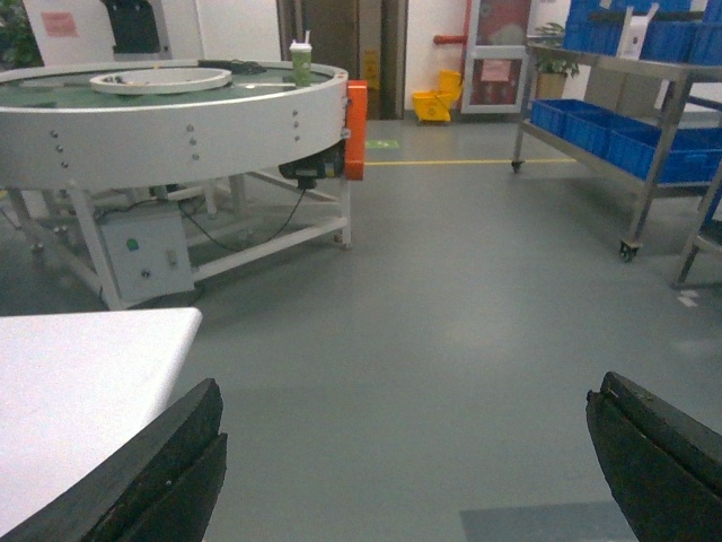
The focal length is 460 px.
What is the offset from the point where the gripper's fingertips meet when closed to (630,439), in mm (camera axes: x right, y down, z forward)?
(42, 8, -12)

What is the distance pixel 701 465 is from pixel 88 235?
5.733ft

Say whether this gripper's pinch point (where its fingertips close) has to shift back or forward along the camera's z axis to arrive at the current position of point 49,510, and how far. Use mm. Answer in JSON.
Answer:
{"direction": "back", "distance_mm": 36}

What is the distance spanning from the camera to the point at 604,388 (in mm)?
100

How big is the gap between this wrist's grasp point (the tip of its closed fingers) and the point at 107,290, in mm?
1788

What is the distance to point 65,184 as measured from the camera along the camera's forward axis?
1.409 meters

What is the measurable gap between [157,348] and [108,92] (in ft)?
5.730

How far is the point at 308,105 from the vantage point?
5.546 feet

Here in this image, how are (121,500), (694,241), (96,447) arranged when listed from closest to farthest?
(121,500)
(96,447)
(694,241)

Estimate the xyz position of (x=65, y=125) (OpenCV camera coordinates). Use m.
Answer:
(-0.897, -0.460, 1.335)

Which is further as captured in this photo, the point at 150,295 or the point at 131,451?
the point at 150,295

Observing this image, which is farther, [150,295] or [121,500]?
[150,295]

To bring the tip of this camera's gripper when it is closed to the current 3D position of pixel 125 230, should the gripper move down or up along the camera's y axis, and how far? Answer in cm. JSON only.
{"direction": "up", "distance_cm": 19.7}

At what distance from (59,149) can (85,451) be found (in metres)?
1.304

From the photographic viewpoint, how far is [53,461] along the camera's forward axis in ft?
1.264

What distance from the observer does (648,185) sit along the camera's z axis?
7.027 ft

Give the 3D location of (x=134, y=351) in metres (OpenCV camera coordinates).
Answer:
(-0.265, 0.078, 0.510)

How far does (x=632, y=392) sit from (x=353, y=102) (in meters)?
2.093

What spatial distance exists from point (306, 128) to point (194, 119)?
1.409 feet

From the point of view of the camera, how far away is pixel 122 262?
158.8 centimetres

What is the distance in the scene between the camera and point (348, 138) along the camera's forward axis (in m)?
2.025

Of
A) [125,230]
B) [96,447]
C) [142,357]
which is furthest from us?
[125,230]

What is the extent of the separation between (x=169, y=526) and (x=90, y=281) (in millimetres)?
2069

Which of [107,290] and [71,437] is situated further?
[107,290]

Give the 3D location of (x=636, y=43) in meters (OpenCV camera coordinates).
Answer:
(1.380, -1.243, 2.360)

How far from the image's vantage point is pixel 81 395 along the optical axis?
452 millimetres

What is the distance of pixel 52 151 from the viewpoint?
4.468 feet
